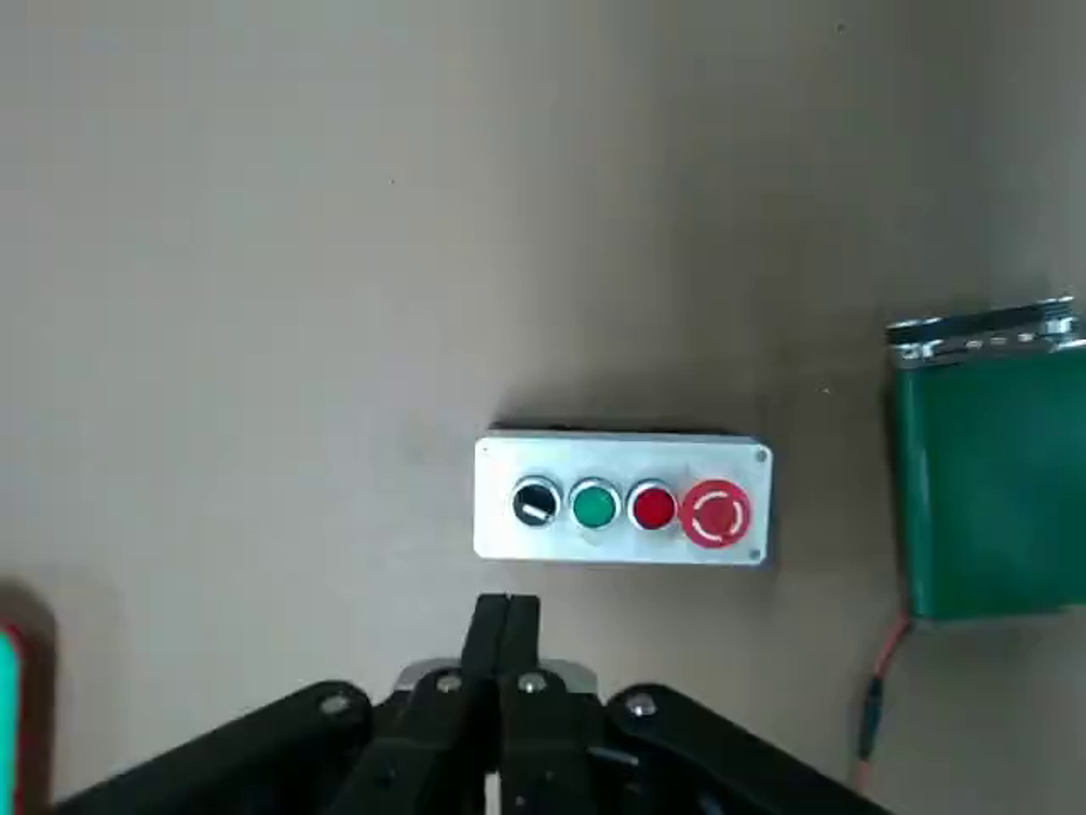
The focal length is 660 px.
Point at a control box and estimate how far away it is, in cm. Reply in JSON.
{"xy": [560, 493], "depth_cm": 37.7}
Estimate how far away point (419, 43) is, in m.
0.416
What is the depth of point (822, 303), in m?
0.432
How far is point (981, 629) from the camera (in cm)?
45.6
